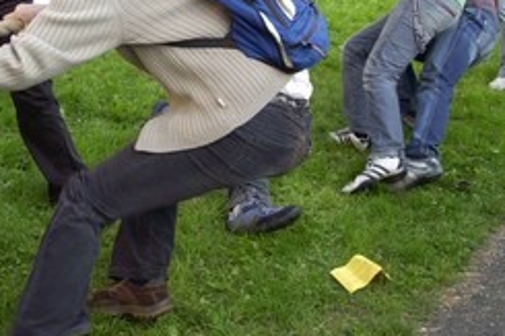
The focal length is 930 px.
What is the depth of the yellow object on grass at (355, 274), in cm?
409.8
